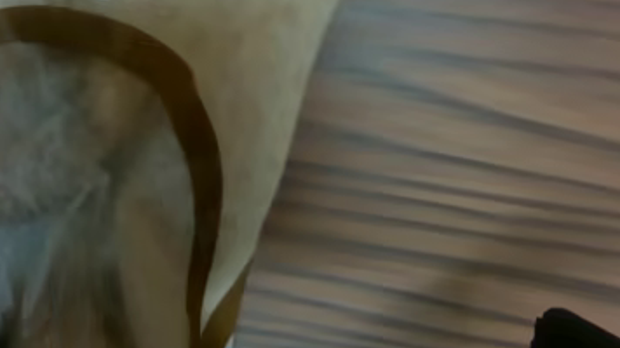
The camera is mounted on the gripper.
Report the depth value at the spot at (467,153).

11.6 cm

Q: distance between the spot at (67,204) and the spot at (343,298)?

5.8 cm

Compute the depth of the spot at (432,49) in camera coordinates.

11.1 cm

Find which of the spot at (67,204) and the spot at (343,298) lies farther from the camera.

the spot at (343,298)

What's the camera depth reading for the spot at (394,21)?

10.9 cm

